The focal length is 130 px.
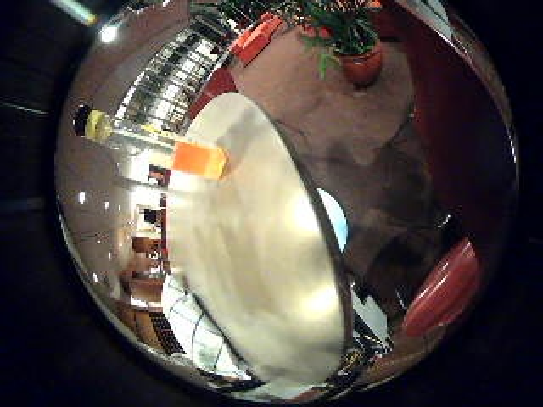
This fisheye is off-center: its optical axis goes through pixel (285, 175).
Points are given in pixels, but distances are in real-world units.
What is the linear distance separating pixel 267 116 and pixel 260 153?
0.132 ft

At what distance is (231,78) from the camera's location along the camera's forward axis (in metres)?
0.535

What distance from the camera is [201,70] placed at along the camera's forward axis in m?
3.341

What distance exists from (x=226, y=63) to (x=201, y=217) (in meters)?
5.912

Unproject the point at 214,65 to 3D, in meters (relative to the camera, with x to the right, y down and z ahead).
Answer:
(-2.743, -3.928, 3.481)

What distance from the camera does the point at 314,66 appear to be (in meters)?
1.187

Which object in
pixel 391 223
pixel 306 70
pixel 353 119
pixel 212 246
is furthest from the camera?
pixel 306 70

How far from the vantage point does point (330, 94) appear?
989 mm

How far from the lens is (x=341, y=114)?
0.889m

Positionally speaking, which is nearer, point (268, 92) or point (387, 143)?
point (387, 143)

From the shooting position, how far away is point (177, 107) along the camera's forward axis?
3328 millimetres

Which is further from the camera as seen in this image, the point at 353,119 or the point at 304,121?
the point at 304,121

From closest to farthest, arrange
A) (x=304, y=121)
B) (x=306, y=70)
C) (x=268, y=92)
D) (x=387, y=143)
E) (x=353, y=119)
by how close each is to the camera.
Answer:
(x=387, y=143) → (x=353, y=119) → (x=304, y=121) → (x=306, y=70) → (x=268, y=92)

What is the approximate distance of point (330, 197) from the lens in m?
0.745

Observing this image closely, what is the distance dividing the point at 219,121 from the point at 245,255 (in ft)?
0.672

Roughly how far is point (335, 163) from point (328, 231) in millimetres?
837

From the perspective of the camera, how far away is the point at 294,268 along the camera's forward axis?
64mm

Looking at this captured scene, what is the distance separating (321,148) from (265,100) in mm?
1127

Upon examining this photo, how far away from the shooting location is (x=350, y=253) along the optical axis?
638 millimetres

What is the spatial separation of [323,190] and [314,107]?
2.371ft

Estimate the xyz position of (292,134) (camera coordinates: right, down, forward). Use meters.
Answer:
(0.046, -0.315, 1.128)

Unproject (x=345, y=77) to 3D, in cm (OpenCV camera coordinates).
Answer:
(52.0, -83.6, 93.1)

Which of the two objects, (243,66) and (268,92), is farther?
(243,66)
